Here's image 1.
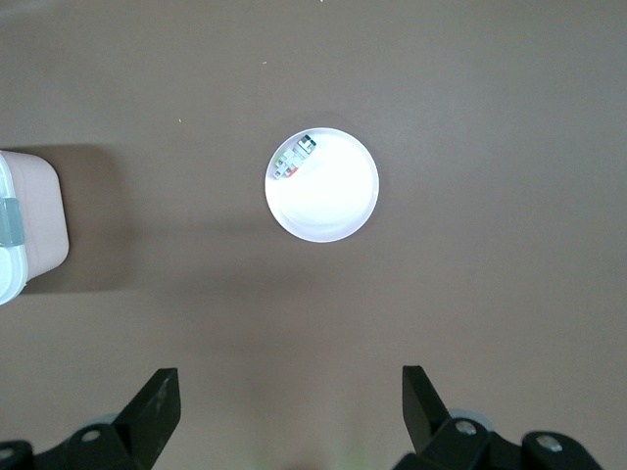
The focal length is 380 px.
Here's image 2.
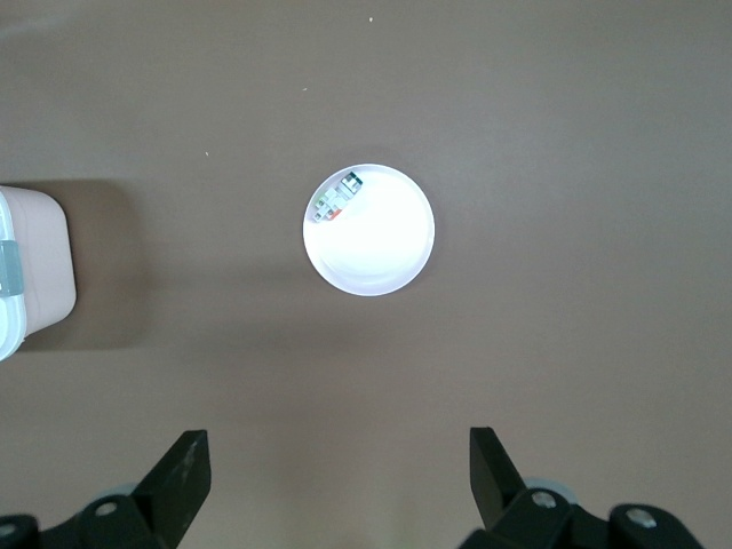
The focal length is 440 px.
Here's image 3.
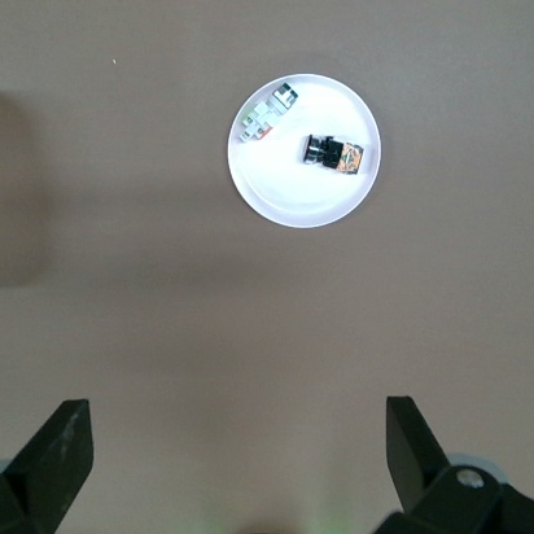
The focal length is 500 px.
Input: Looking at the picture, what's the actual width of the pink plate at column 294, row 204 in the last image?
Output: 18.4 cm.
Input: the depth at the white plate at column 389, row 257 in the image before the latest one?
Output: 64.0 cm.
